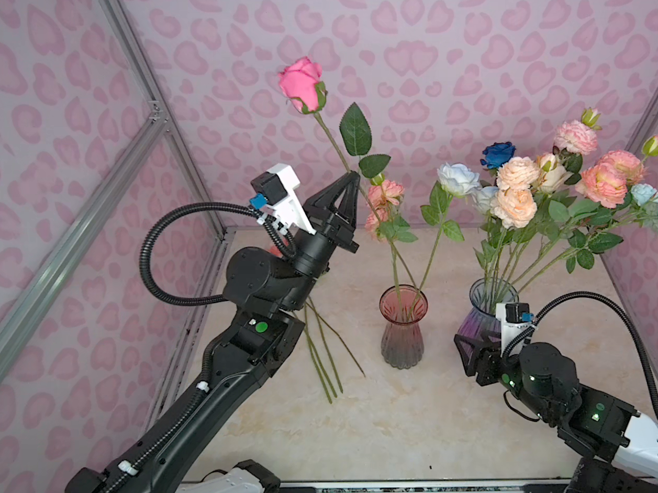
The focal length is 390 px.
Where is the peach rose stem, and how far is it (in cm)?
(514, 206), 66.6 cm
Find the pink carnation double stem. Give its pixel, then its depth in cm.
(572, 138), 67.6 cm
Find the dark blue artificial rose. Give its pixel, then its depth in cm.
(494, 155), 76.1 cm
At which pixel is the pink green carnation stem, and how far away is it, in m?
(610, 182), 0.605 m
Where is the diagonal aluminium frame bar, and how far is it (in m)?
(150, 132), 0.886 m
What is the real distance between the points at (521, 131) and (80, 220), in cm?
99.1
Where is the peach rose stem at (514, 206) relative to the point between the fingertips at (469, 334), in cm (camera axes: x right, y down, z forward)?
6.1, -23.2, -8.0
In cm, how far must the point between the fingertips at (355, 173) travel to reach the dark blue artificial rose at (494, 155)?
34.2
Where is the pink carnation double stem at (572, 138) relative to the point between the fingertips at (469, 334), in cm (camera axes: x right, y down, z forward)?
16.3, -35.1, -7.1
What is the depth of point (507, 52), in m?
0.882
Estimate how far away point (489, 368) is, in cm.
64.6
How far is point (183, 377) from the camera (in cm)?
94.9
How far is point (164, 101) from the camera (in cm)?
93.3
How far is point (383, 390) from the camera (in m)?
0.903
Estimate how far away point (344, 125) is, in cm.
49.3
